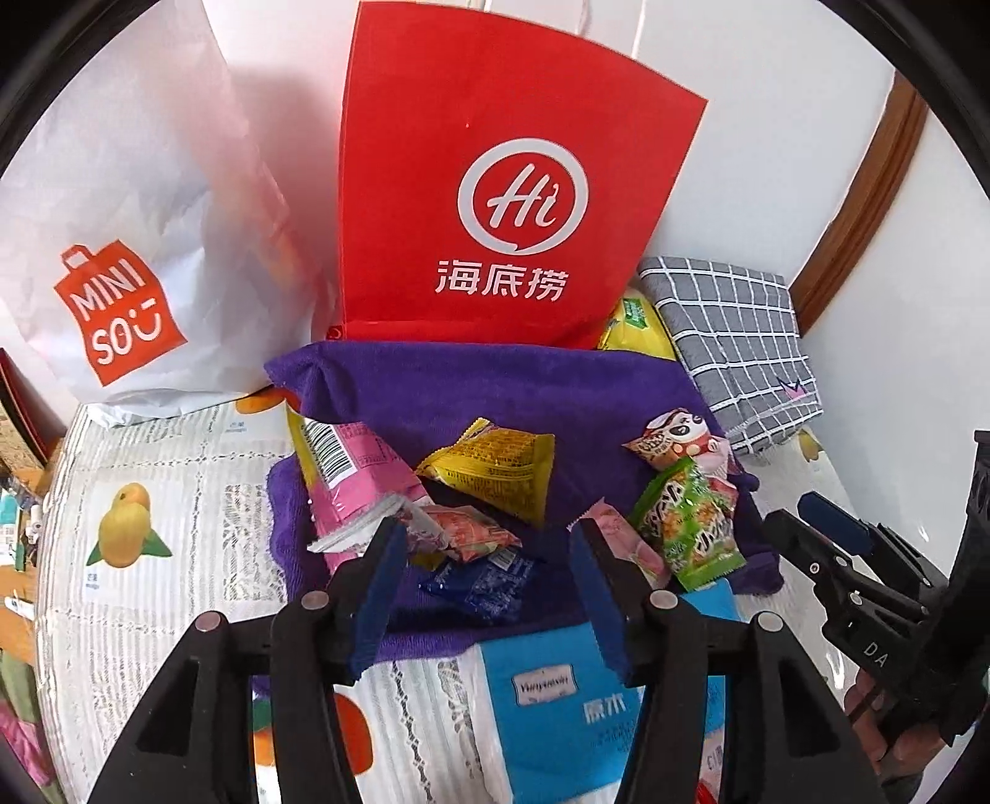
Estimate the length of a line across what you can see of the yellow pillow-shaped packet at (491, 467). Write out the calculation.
True size ≈ 4.6 cm
Edges: (478, 499), (509, 428)
Apparent size = √((509 - 478)² + (499 - 428)²) = 77 px
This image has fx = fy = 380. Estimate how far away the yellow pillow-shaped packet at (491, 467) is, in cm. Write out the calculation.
Depth = focal length × true size / apparent size = 380 × 4.6 / 77 = 22.7 cm
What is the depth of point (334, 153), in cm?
22.5
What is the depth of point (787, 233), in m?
0.379
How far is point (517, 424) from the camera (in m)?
0.290
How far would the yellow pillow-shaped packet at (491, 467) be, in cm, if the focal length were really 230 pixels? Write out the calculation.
Depth = focal length × true size / apparent size = 230 × 4.6 / 77 = 13.7 cm
